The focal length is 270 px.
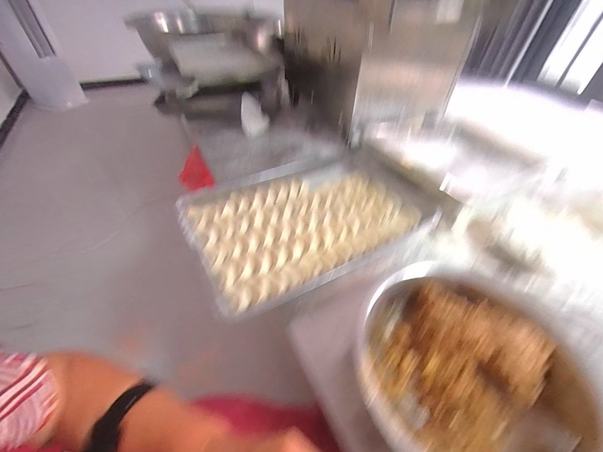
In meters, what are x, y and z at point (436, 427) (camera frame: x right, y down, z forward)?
(0.169, 0.253, 0.335)

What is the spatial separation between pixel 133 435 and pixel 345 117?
810 millimetres

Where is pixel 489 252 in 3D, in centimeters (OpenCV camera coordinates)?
(39.4, 5.5, 56.1)

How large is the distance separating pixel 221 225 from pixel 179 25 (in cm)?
115.7

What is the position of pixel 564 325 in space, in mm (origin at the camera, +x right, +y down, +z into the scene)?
(451, 171, 458)

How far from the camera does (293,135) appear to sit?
90.4 cm

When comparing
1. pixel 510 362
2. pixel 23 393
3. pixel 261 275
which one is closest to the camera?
pixel 23 393

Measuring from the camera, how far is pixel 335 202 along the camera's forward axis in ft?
2.159

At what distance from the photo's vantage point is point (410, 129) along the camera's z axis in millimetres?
810

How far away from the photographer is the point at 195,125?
3.585 ft

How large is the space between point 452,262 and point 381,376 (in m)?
0.301

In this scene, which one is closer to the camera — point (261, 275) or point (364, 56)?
point (261, 275)

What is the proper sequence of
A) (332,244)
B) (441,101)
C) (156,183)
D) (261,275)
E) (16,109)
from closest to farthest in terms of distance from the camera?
(261,275), (332,244), (441,101), (156,183), (16,109)

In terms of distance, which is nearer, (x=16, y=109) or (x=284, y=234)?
(x=284, y=234)

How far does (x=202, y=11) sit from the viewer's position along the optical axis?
1279 millimetres

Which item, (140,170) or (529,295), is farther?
(140,170)

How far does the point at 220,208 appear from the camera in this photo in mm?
595

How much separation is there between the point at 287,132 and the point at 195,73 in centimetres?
32.4

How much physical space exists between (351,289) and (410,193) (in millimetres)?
305

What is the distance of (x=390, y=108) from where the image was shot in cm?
82.0

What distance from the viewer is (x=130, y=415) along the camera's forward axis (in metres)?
0.259

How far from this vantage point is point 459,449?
0.316m

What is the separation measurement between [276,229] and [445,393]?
388mm
